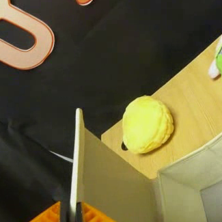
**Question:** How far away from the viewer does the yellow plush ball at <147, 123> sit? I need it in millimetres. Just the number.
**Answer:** 570

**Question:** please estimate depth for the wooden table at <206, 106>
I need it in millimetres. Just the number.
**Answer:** 569

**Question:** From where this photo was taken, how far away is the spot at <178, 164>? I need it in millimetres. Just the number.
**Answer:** 336

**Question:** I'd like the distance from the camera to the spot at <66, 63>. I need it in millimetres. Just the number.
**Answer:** 800

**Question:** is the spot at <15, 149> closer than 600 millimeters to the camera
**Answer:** no

